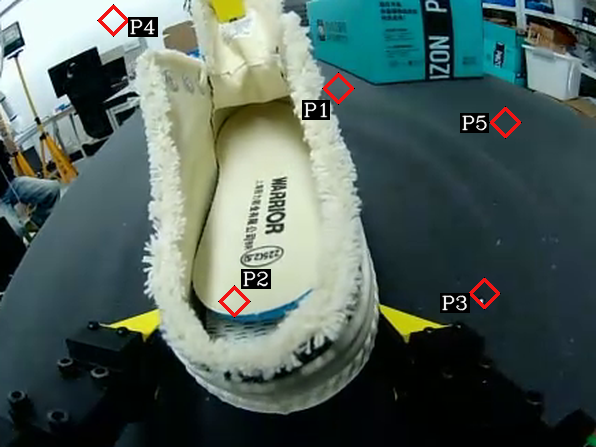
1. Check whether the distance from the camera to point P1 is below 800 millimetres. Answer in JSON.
{"answer": true}
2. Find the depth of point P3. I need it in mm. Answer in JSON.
{"answer_mm": 108}
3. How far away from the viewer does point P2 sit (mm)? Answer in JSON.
{"answer_mm": 77}
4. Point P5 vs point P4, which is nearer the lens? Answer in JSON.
{"answer": "point P5"}
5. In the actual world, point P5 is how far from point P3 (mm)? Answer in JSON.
{"answer_mm": 236}
